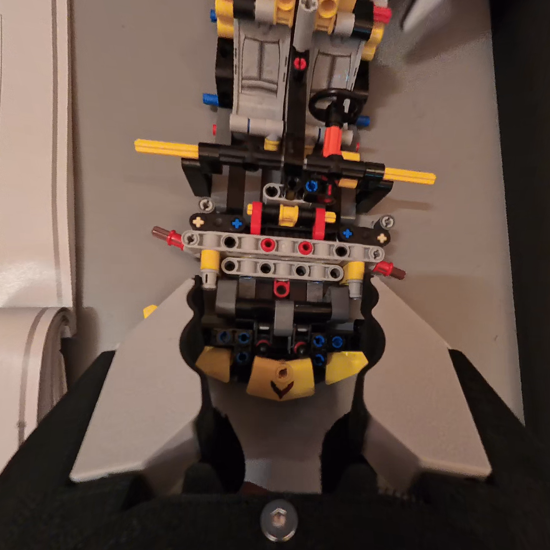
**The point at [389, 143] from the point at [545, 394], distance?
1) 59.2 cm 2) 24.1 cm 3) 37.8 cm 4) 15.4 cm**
4

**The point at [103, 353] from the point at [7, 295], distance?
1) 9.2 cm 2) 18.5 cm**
1

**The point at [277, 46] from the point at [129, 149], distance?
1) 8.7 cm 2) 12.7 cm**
1

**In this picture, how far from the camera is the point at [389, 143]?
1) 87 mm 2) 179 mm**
2

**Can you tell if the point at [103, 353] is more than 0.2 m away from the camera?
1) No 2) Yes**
1

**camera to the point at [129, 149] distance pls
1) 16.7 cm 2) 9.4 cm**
1

